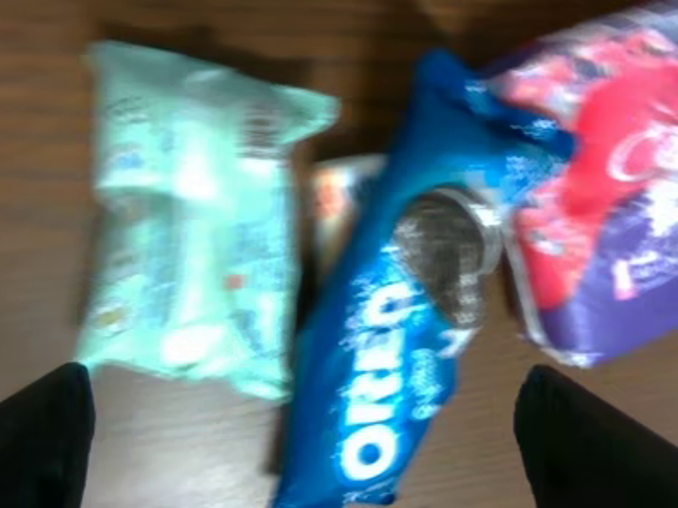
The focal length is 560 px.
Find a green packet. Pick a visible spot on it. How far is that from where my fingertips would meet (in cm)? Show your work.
Where the fingertips would meet: pixel (294, 397), depth ≈ 9.5 cm
Green packet: pixel (199, 129), depth ≈ 18.9 cm
Forward = object depth − fingertip depth = 18.9 − 9.5 = 9.4 cm
Right of the fingertips ≈ -3.3 cm
Down from the fingertips ≈ -5.7 cm
Total distance = √(forward² + right² + down²) = √(9.4² + (-3.3)² + (-5.7)²) = 11.5 cm
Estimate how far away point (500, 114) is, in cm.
18.7
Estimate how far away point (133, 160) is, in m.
0.188
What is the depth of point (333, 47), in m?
0.227
